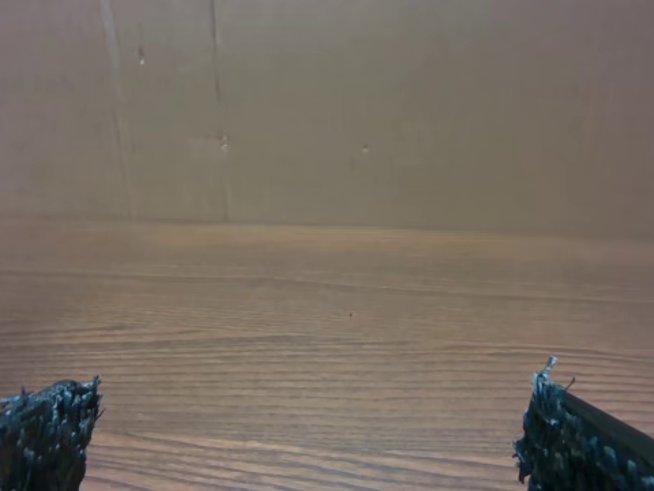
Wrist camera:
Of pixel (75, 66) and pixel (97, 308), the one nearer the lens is pixel (97, 308).
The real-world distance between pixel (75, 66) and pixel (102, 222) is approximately 21.9 centimetres.
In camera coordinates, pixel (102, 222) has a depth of 65.0 centimetres.
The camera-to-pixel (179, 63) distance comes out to 54.9 centimetres.
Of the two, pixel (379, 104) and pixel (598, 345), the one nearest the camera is pixel (598, 345).
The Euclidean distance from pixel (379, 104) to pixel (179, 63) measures 25.7 centimetres.
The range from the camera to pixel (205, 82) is 55.7 centimetres.
